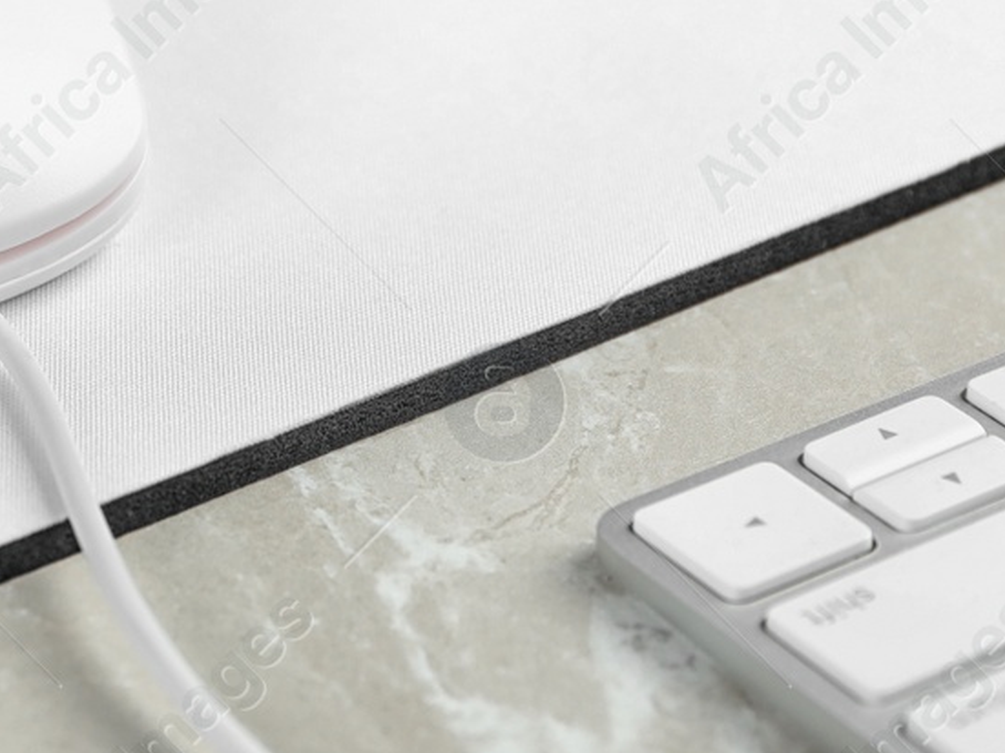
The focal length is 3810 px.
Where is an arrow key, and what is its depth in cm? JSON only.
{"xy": [752, 531], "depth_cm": 32.9}
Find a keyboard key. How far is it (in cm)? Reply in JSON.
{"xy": [987, 584], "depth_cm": 32.0}
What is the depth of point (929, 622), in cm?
31.7
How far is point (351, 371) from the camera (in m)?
0.350
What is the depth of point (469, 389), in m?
0.352
